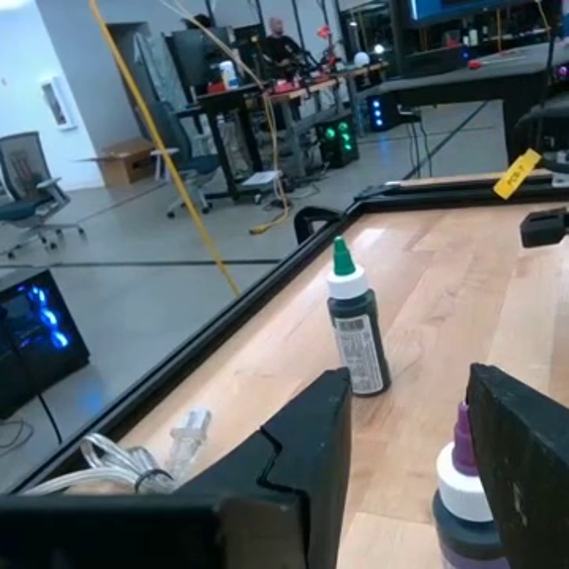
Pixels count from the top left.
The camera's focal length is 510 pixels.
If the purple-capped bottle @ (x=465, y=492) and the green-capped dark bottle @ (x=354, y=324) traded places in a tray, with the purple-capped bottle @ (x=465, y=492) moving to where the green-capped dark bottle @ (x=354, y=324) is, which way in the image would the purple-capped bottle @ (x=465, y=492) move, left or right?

left

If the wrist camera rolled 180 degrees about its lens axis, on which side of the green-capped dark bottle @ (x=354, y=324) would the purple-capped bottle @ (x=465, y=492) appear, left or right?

left

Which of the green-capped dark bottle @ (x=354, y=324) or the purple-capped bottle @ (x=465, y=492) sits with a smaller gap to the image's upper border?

the green-capped dark bottle

